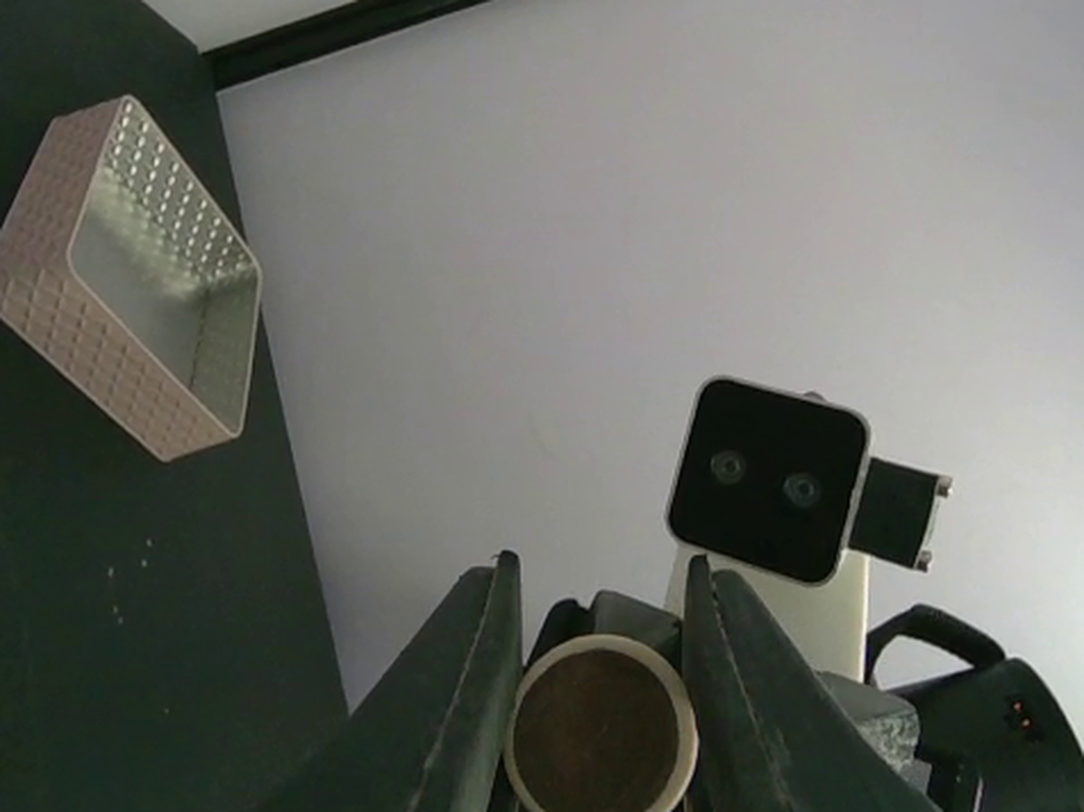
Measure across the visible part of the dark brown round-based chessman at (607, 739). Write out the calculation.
Actual size ≈ 1.2 cm
Endpoints: (510, 739), (696, 739)
Apparent size = 696 - 510 = 186 px
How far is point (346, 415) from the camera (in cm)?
80.8
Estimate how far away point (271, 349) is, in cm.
82.5
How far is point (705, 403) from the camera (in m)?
0.213
